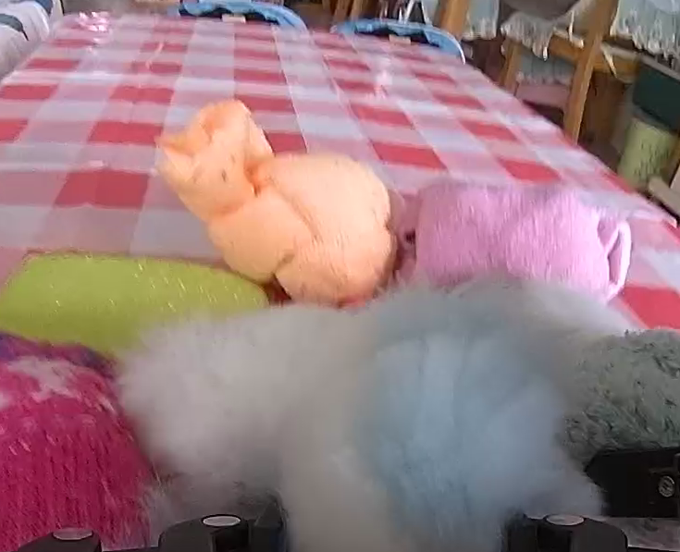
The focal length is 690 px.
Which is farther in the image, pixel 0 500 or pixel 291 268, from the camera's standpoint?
pixel 291 268

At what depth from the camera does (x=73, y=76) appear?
575 millimetres

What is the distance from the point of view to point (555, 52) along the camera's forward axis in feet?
6.208

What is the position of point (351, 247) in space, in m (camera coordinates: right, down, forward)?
(0.004, -0.011, 0.265)

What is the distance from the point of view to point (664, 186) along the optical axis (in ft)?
5.505

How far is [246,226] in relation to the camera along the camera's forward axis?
265 millimetres

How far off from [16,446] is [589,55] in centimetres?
194.2

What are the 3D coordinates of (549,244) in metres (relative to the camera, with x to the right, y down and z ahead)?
(0.082, -0.013, 0.262)

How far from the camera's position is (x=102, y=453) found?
0.451 ft

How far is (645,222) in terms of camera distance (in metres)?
0.468

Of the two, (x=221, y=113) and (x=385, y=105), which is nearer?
(x=221, y=113)

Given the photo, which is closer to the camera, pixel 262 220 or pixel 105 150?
pixel 262 220

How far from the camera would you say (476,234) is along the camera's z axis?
10.59 inches

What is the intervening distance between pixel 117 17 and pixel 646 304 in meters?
0.767

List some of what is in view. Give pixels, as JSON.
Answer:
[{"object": "pale-blue fluffy ball", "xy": [433, 423]}]

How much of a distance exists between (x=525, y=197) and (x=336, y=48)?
2.065 feet

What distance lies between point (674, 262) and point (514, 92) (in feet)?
6.326

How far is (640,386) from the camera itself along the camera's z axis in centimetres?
16.6
